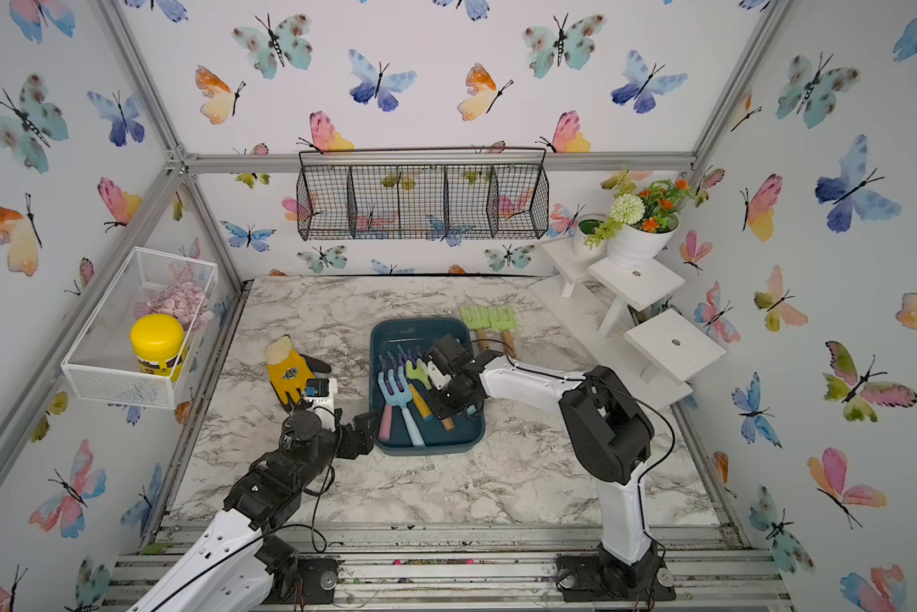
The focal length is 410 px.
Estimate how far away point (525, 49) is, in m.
0.808
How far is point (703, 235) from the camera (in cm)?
98.3
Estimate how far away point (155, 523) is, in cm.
86.3
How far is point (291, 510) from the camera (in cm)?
59.2
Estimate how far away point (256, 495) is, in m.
0.567
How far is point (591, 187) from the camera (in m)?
1.039
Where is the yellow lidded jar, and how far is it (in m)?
(157, 338), 0.645 m
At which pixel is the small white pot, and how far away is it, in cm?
(583, 225), 104.3 cm
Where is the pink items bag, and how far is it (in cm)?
(187, 302), 70.5 cm
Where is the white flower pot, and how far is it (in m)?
(634, 247), 0.894 m
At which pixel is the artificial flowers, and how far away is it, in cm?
(656, 209), 84.3 cm
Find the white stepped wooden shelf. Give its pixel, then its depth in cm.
(651, 356), 88.2 cm
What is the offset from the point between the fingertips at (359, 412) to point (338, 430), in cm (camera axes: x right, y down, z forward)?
-2.1, 0.7, -10.5
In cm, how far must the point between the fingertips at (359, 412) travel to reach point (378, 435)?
13.5
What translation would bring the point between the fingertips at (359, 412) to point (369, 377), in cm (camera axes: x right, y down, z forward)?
0.4, -5.0, 15.3
